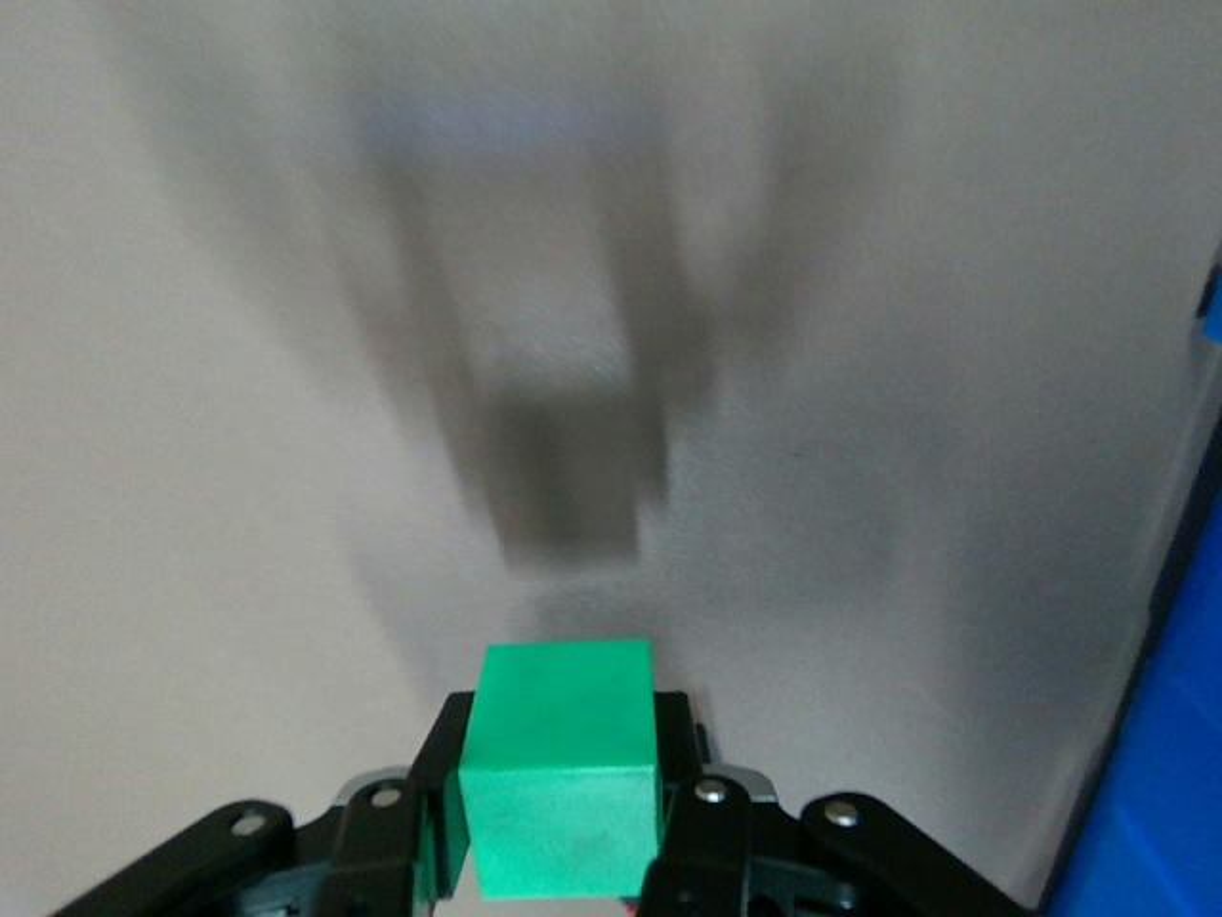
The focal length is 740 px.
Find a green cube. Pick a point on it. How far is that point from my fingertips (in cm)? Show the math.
Where the fingertips would meet: pixel (567, 730), depth ≈ 16.4 cm
Green cube: pixel (558, 772), depth ≈ 12.4 cm
Ahead = object depth − fingertip depth = 12.4 − 16.4 = -4.0 cm
Right of the fingertips ≈ 0.1 cm
Down from the fingertips ≈ -0.7 cm
Straight-line distance = √(ahead² + right² + down²) = √((-4.0)² + 0.1² + (-0.7)²) = 4.1 cm
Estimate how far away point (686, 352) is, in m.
0.170
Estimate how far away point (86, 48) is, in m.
0.133
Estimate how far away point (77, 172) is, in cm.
14.4
